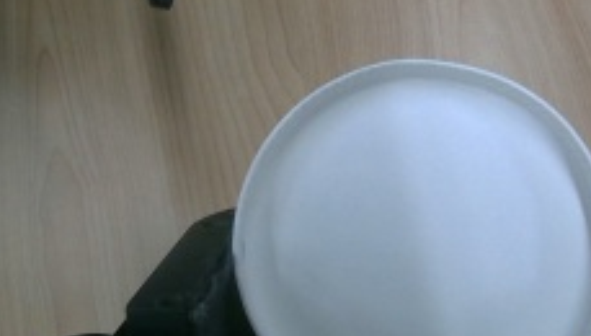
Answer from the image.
Input: depth of point x=99, y=202
I need it in mm. No need to be exact. Tell me briefly.
Output: The distance from the camera to point x=99, y=202 is 291 millimeters.
Input: please estimate depth for point x=1, y=65
I need it in mm. No need to be exact. Tell me briefly.
Output: Looking through the camera, point x=1, y=65 is about 325 millimeters away.
Input: Which of these two is further from the camera: point x=243, y=115, point x=215, y=259? Tell me briefly.
Output: When point x=243, y=115 and point x=215, y=259 are compared by camera distance, the farther is point x=243, y=115.
Input: Could you check which is nearer to the camera, point x=101, y=171 or point x=584, y=295? Tell me briefly.
Output: Between point x=101, y=171 and point x=584, y=295, the one closer to the camera is point x=584, y=295.
Input: What's the depth to point x=96, y=76? I need it in mm. No need to be exact. Tell me briefly.
Output: From the viewpoint of this photo, point x=96, y=76 is 313 millimeters away.
Input: Roughly how far is point x=99, y=202 from point x=243, y=115 in the actual scene? I need it in mm. No need to be exact. Tell me briefly.
Output: From point x=99, y=202 to point x=243, y=115 it is 83 millimeters.
